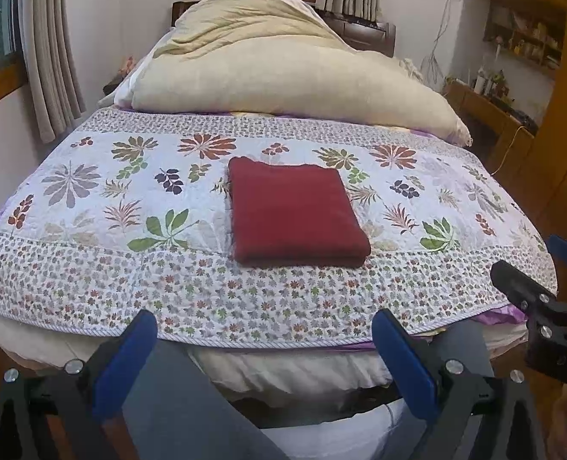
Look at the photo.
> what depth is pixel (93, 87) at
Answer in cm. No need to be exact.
128 cm
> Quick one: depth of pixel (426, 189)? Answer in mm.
653 mm
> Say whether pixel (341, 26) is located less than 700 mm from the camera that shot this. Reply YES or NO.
NO
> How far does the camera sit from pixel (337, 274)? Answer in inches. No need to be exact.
17 in
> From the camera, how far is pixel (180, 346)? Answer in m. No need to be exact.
0.33 m
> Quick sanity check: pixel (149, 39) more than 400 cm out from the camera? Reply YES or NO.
NO
